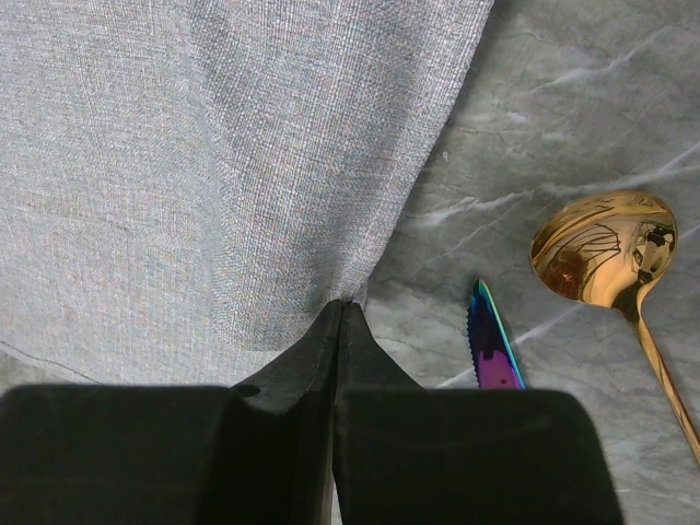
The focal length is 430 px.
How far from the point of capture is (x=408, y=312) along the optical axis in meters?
0.17

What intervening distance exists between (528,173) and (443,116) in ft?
0.11

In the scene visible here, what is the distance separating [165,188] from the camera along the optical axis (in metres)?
0.18

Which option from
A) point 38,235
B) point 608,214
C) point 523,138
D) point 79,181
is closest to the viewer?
point 608,214

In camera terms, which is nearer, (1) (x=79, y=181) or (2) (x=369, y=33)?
(2) (x=369, y=33)

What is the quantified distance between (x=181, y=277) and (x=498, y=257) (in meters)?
0.14

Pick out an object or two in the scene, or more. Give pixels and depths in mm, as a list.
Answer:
- knife [492,350]: 167 mm

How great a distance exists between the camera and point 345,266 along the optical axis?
0.516 feet

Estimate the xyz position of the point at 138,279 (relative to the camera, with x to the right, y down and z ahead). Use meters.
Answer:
(-0.106, 0.009, 0.207)

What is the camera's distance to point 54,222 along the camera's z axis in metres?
0.20

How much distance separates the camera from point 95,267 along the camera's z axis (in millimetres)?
211

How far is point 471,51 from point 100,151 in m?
0.15

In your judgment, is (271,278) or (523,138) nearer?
(523,138)

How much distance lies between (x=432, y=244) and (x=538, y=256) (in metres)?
0.04

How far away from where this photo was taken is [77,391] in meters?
0.03

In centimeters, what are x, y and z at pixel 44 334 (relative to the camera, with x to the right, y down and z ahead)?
(-18.6, 4.4, 25.1)

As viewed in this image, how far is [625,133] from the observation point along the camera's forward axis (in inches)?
4.82

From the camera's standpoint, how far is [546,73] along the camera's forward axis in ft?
0.40
